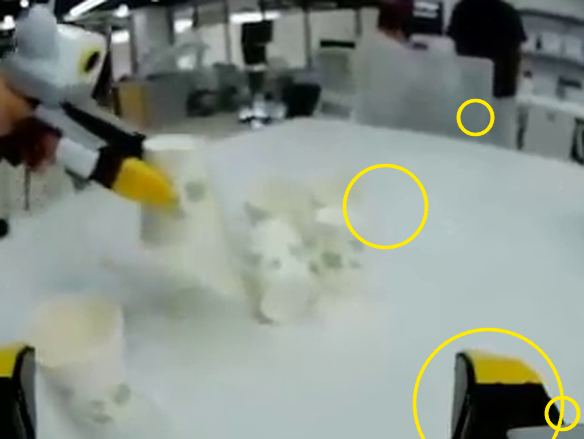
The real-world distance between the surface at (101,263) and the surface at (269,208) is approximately 23.5 centimetres.
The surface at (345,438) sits 22.3 centimetres from the camera.
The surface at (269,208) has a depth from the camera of 38.2 centimetres.
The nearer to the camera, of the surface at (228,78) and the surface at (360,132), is the surface at (360,132).
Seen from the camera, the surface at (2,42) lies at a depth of 397.9 centimetres.
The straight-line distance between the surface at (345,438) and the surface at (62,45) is 35.8 centimetres.
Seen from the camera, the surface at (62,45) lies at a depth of 21.2 centimetres.
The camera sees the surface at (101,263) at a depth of 42.2 centimetres.
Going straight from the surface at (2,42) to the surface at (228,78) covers 399.5 centimetres.
